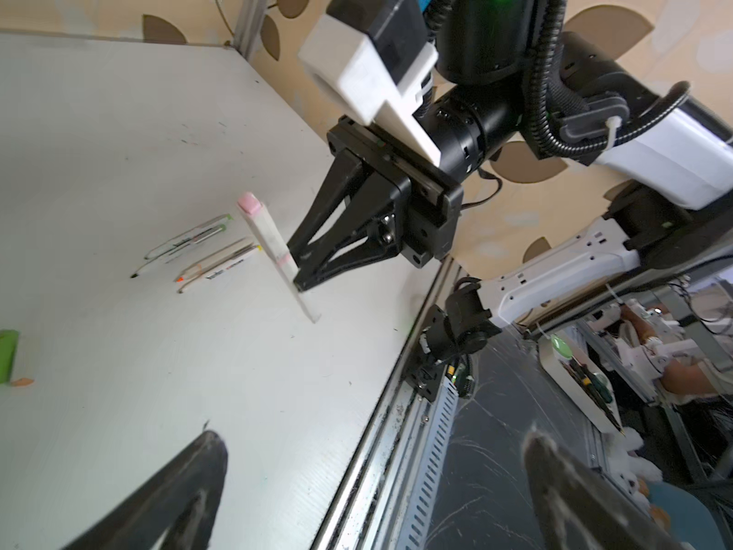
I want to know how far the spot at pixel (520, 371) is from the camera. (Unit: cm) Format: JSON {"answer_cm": 70.2}
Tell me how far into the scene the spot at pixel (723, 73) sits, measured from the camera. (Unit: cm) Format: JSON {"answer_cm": 46.7}
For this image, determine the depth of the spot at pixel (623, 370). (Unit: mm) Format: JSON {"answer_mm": 1053}
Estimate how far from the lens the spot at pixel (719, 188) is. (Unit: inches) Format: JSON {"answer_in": 11.5}
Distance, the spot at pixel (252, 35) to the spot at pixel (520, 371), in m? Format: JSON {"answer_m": 0.999}
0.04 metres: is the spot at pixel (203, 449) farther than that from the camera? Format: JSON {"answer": true}
